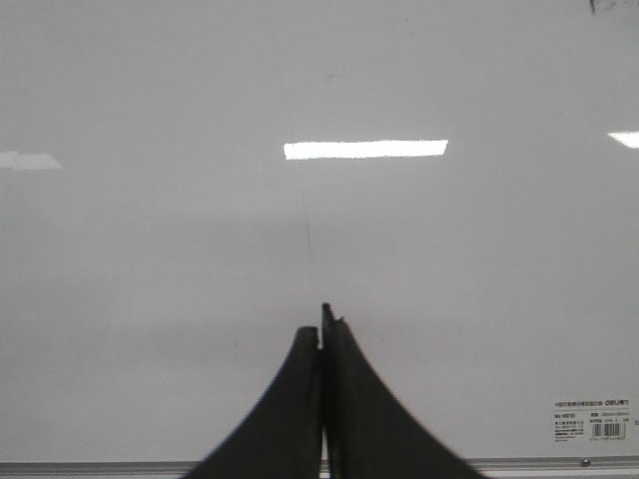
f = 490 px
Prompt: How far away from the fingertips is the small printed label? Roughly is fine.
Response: About 29 centimetres from the small printed label.

